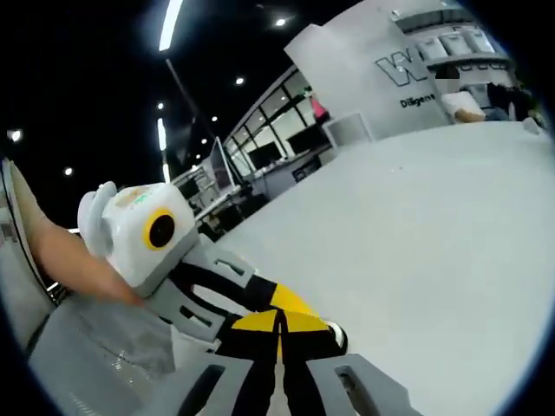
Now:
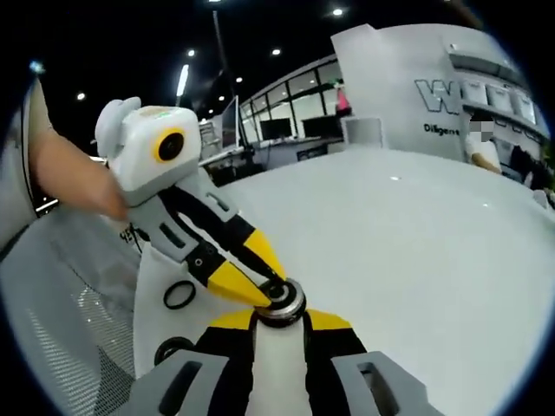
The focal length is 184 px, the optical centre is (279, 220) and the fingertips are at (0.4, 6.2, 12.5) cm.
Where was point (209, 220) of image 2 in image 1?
[227, 287]
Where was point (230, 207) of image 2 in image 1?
[244, 269]
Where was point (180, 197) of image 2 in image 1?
[191, 271]
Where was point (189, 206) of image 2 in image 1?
[203, 278]
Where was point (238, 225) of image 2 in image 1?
[260, 286]
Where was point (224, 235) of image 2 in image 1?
[247, 300]
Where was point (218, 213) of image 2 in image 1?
[233, 279]
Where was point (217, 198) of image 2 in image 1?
[227, 262]
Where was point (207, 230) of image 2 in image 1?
[229, 296]
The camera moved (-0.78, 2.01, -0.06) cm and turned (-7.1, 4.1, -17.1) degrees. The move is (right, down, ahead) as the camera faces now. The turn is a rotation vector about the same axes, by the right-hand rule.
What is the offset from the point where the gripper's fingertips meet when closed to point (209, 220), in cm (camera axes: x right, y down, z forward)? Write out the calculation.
Match in image 1: (227, 287)
Lens distortion: too large to triangulate
Depth ~ 14.7 cm
Right of the camera ~ -5.9 cm
Down from the camera ~ 0.0 cm
Offset = (right, down, depth) - fingertips = (-5.9, 0.0, 14.7) - (0.4, 6.2, 12.5) = (-6.3, -6.2, 2.2) cm
Is that point where the fingertips would close? no
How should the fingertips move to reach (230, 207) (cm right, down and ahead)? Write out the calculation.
Match in image 1: (244, 269)
Lens distortion: small
With the camera's turn undone = (244, 269) rotated by (7.1, -4.1, 17.1) degrees = (222, 232)
Disparity in y = 232 - 207 = 25 px
Pixels from centre = 232 - 220 = 12 px
Depth = (focal length * move down - pixels from centre * move ahead) / disparity = (184 * 2.01 - 12 * (-0.06)) / 25 = (369.84 - (-0.72)) / 25 = 370.56 / 25 = 14.8 cm
Right of the camera ~ -4.1 cm
Down from the camera ~ -1.1 cm
Offset = (right, down, depth) - fingertips = (-4.1, -1.1, 14.8) - (0.4, 6.2, 12.5) = (-4.5, -7.3, 2.3) cm
Is that point where the fingertips would close? no
